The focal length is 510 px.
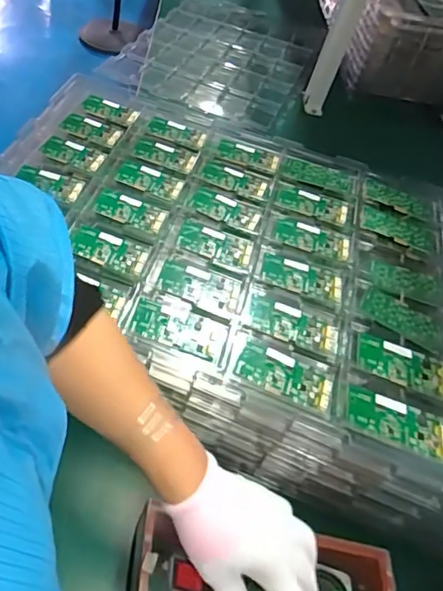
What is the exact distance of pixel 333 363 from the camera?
60.2 centimetres

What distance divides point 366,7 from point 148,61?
0.543 metres

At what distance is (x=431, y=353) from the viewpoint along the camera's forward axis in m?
0.642

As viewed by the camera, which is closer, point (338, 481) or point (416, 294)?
point (338, 481)

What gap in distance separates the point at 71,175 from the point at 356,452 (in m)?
0.470

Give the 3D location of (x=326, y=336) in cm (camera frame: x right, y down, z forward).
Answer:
(10.8, 3.6, 61.8)

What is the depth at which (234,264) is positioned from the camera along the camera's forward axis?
650 millimetres

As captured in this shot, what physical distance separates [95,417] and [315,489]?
0.285 m

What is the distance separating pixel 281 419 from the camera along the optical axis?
558mm

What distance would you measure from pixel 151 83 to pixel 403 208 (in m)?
0.663

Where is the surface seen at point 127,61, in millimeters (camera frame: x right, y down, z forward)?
(-231, -587, 1171)

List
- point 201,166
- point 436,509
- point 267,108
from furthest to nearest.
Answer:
point 267,108 → point 201,166 → point 436,509

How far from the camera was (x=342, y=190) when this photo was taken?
77.3cm

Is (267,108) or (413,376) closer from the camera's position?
(413,376)

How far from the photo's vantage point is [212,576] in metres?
0.449

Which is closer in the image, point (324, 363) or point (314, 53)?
point (324, 363)

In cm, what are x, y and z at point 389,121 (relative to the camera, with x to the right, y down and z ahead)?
(37.7, -41.2, 121.5)

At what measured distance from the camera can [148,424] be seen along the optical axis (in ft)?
1.452

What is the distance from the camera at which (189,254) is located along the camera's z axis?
64.5cm

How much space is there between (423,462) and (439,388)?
8.7 centimetres

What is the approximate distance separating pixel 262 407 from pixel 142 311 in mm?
155

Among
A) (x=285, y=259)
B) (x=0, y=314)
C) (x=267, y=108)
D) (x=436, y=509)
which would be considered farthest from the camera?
(x=267, y=108)

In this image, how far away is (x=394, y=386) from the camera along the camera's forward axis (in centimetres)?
60.5
